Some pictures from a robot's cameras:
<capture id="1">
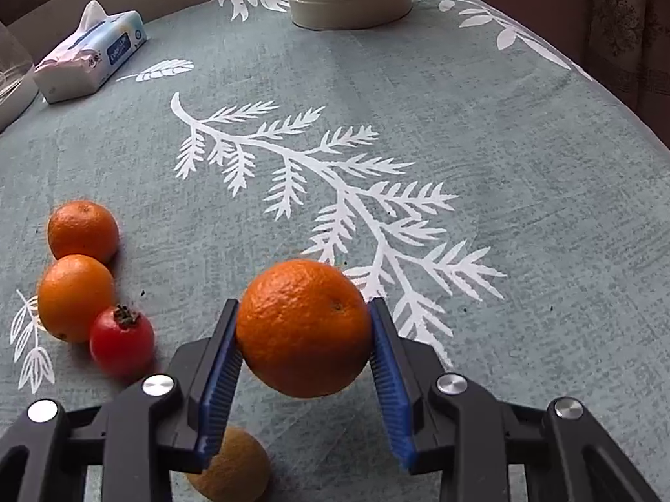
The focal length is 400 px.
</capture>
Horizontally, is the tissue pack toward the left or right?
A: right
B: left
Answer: B
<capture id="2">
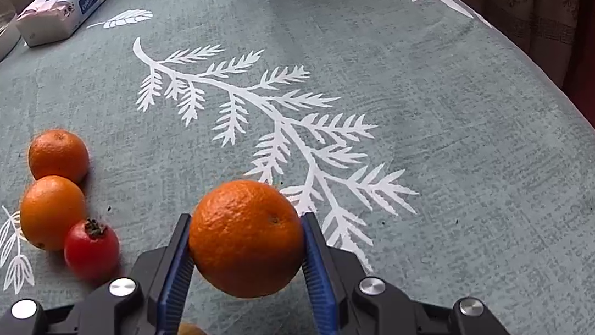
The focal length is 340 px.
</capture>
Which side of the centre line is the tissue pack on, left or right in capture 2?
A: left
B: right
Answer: A
